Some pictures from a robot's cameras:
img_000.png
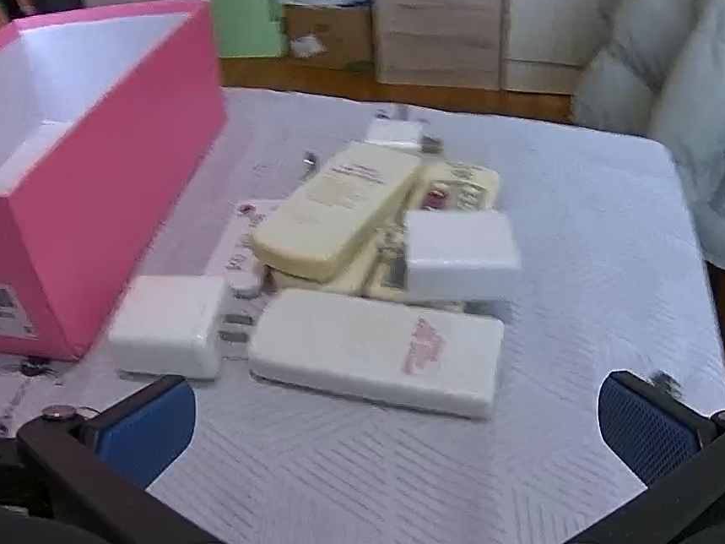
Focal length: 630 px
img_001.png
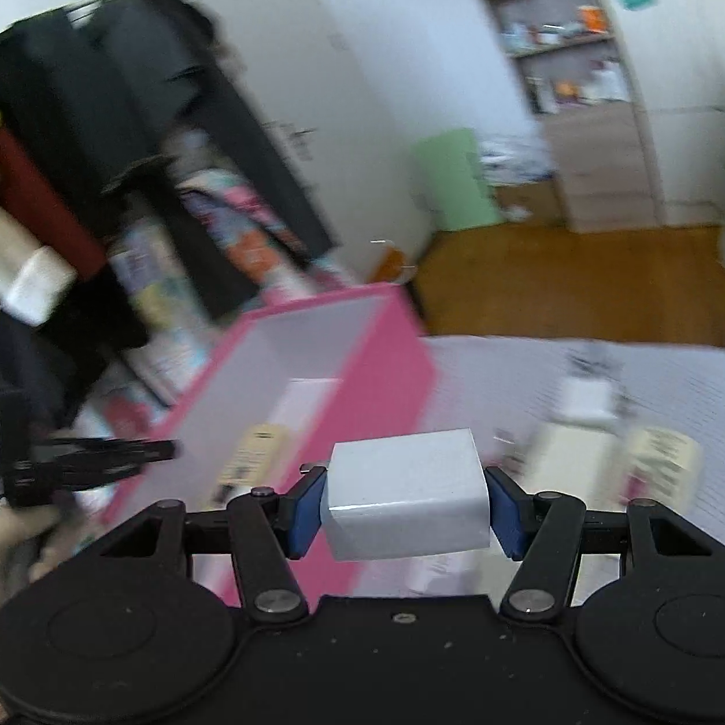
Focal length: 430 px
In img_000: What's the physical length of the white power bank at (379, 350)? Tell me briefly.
It comes to about 12.2 centimeters.
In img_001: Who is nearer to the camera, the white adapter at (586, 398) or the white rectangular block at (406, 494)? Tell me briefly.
Looks like the white rectangular block.
